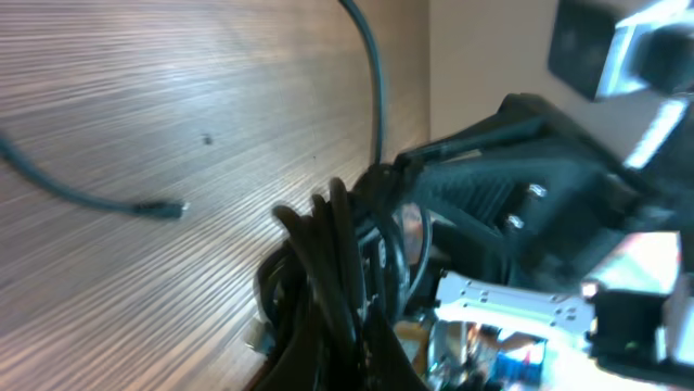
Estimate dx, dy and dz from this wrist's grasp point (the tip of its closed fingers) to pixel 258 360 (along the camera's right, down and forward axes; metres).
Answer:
(-0.107, 0.165, 0.331)

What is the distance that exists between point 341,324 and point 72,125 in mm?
244

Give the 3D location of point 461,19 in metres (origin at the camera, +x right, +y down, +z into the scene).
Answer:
(0.272, -0.425, 0.837)

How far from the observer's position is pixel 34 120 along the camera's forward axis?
0.688 ft

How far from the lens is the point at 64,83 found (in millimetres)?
221

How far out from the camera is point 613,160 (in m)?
0.168

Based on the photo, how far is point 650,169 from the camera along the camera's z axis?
0.190 m

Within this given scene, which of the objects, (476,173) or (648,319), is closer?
(476,173)

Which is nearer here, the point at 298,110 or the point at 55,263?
the point at 55,263

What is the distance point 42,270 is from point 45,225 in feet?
0.096

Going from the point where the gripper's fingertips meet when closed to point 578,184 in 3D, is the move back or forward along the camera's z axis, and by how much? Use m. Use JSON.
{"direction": "forward", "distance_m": 0.070}

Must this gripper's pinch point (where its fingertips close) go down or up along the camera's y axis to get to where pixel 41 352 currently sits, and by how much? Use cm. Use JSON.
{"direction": "down", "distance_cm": 6.7}

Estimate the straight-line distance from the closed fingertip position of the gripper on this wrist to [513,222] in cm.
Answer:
12.4

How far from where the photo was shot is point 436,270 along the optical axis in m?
0.523

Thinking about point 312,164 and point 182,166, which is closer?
point 182,166

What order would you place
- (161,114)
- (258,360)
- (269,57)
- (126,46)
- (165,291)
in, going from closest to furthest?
(126,46)
(161,114)
(165,291)
(269,57)
(258,360)

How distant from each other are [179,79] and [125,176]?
0.092 m

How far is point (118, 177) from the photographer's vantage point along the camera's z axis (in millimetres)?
257

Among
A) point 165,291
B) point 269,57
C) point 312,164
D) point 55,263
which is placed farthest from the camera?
point 312,164

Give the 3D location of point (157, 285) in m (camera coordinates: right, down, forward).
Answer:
(-0.160, 0.074, 0.295)

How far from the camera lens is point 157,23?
0.270 metres

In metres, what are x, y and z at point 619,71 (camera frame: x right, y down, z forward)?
(0.116, -0.054, 0.149)

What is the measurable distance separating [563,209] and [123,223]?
11.47 inches

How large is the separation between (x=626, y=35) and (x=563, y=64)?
35mm

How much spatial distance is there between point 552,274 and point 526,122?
8.0 centimetres

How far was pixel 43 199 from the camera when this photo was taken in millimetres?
218

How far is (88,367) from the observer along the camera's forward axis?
9.97 inches
